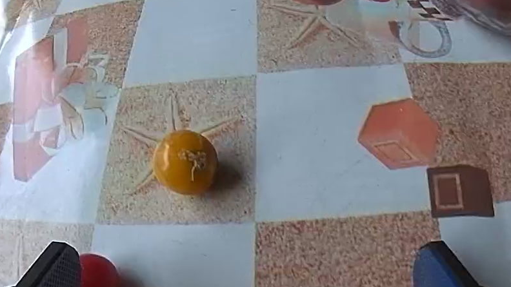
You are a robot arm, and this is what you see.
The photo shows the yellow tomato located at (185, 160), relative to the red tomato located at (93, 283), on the right.
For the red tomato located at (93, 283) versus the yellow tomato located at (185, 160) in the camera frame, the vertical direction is down.
